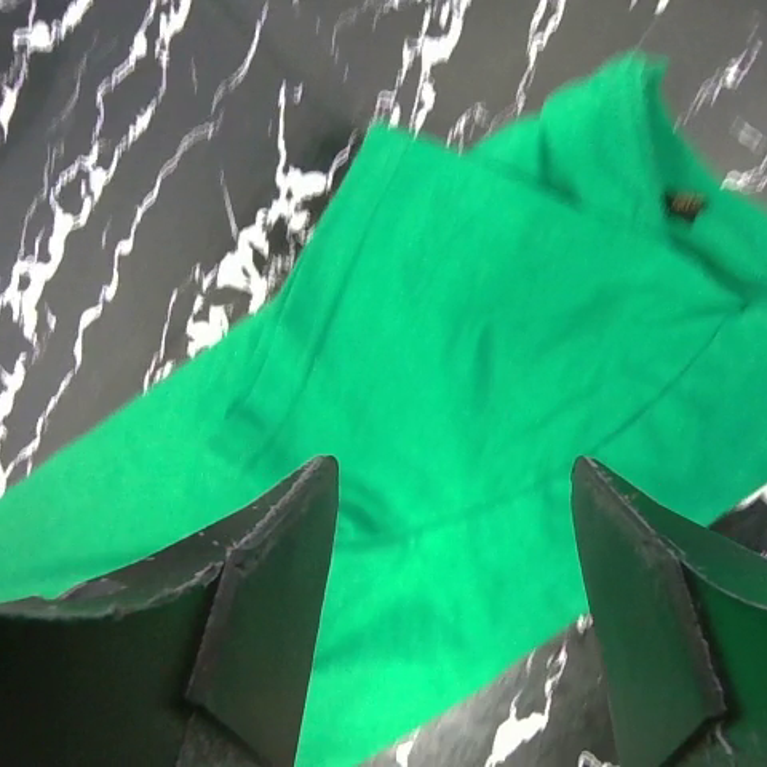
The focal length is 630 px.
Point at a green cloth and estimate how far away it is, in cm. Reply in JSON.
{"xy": [497, 312], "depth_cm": 25.6}
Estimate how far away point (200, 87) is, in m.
0.299
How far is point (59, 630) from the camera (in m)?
0.047
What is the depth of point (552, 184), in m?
0.250
